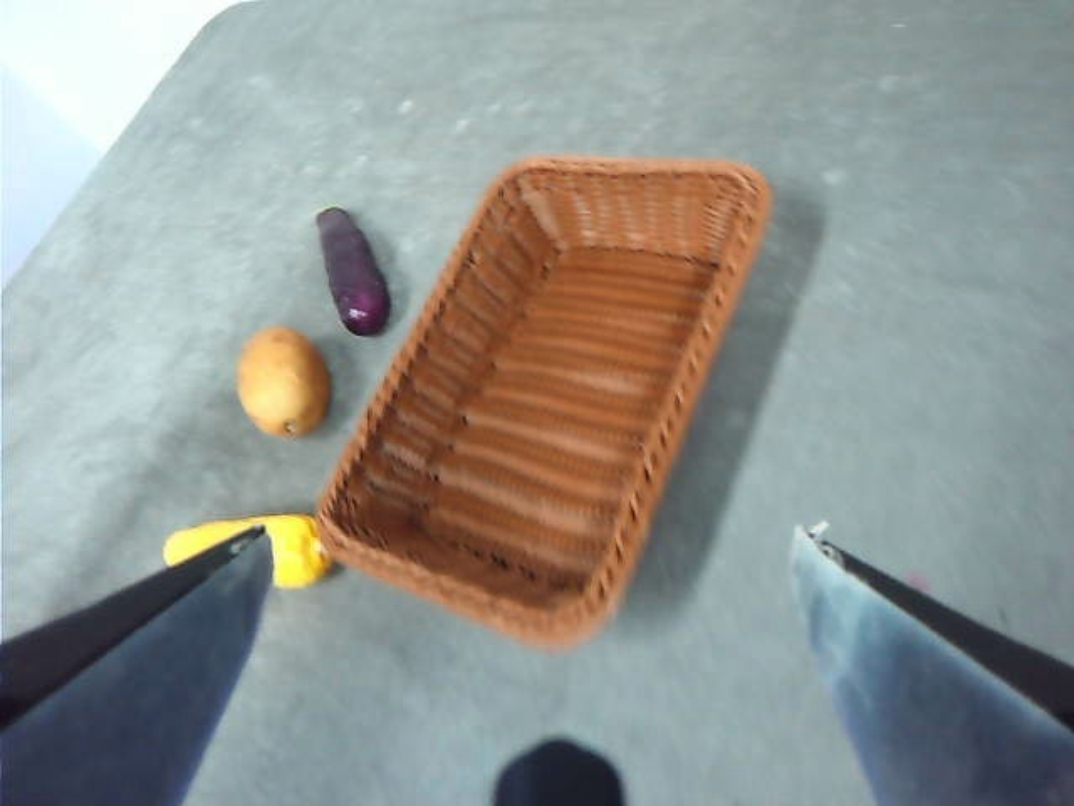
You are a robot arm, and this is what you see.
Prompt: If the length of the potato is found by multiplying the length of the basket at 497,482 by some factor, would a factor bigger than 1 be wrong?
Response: yes

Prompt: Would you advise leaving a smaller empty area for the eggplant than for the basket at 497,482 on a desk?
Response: yes

